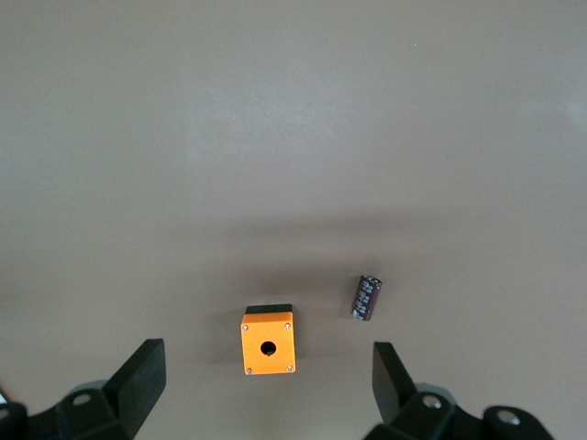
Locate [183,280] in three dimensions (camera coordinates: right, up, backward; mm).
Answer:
(-171, -91, -541)

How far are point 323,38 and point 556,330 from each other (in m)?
0.573

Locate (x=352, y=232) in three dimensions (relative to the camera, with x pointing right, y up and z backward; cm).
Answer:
(8.5, -1.6, -53.1)

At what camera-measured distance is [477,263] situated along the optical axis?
1.772 feet

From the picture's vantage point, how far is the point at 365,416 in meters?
0.581

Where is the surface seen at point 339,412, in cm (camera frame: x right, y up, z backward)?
(7.2, -31.4, -58.0)

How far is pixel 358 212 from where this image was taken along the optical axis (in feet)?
1.725

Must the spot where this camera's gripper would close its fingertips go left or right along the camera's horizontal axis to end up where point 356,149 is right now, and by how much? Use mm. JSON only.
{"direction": "right", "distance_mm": 98}

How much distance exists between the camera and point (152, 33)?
48.4 centimetres

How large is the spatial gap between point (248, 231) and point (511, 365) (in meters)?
0.474

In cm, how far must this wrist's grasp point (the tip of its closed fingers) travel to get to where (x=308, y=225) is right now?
37.0

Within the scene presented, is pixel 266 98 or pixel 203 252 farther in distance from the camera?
pixel 203 252

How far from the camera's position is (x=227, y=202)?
52.2 cm

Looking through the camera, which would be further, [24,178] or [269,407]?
[269,407]

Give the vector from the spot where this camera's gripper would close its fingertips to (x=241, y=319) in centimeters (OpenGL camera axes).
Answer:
(-7.3, -9.3, -38.8)

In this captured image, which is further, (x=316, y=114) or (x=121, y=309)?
(x=121, y=309)

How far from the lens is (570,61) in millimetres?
494

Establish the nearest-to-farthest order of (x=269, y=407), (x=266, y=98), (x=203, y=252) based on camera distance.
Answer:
(x=266, y=98)
(x=203, y=252)
(x=269, y=407)

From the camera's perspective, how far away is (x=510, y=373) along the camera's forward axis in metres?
0.571

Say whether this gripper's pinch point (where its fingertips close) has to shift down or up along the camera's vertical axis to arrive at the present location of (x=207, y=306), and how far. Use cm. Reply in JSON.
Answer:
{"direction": "down", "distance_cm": 7.2}

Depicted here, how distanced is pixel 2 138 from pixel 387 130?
552 mm

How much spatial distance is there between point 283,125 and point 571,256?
481 mm

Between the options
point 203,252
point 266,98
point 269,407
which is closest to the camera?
point 266,98

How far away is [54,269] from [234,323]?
286 millimetres

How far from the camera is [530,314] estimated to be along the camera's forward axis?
0.554m

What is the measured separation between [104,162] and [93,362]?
318 millimetres

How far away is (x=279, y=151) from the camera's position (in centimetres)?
51.1
